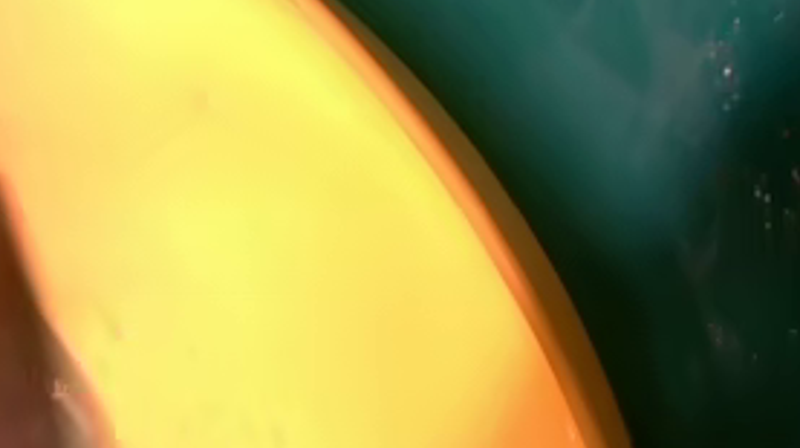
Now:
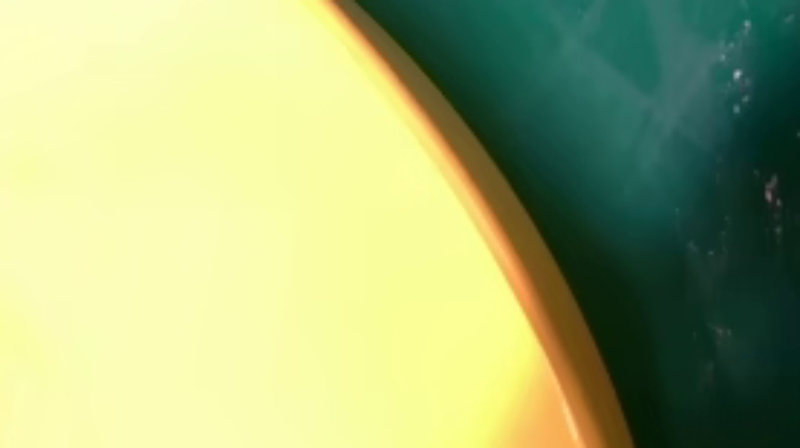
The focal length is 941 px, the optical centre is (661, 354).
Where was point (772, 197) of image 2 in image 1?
[761, 194]
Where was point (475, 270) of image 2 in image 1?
[469, 265]
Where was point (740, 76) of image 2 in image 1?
[730, 74]
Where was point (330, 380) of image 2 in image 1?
[328, 373]
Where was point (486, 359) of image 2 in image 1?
[481, 353]
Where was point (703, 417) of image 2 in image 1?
[694, 411]
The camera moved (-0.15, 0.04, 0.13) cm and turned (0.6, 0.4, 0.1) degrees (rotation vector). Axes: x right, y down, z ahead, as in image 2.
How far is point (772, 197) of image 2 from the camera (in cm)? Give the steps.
In image 1: (761, 194)
Lens distortion: small
Corrected for the turn = (761, 194) rotated by (-0.6, -0.4, -0.1) degrees = (754, 204)
Parallax in x = 754 - 772 = -18 px
Pixels from centre = 754 - 661 = 93 px
Depth = (focal length × move right - pixels from centre × move ahead) / parallax = (941 × (-0.15) - 93 × 0.13) / (-18) = (-141.15 - 12.09) / (-18) = -153.24 / (-18) = 8.5 cm
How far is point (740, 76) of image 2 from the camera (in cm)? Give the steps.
In image 1: (730, 74)
Lens distortion: small
Corrected for the turn = (730, 74) rotated by (-0.6, -0.4, -0.1) degrees = (723, 85)
Parallax in x = 723 - 740 = -17 px
Pixels from centre = 723 - 661 = 62 px
Depth = (focal length × move right - pixels from centre × move ahead) / parallax = (941 × (-0.15) - 62 × 0.13) / (-17) = (-141.15 - 8.06) / (-17) = -149.21 / (-17) = 8.8 cm
